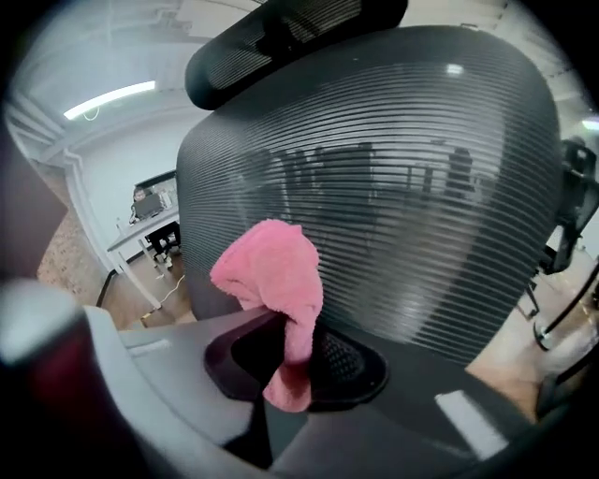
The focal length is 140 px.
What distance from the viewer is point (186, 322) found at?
866mm

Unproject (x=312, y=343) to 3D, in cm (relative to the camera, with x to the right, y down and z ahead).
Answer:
(0.9, 7.7, 8.7)

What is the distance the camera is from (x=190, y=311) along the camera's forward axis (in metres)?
0.96

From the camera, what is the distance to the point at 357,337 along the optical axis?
6.6 cm

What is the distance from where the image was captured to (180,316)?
2.968ft

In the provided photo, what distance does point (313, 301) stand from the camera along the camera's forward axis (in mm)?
78

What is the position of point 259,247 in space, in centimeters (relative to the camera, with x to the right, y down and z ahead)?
(-2.5, 0.7, 8.7)

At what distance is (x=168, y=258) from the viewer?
1636 millimetres

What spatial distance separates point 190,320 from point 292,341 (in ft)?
4.43

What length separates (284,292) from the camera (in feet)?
0.26

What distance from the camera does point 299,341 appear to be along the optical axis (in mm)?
82
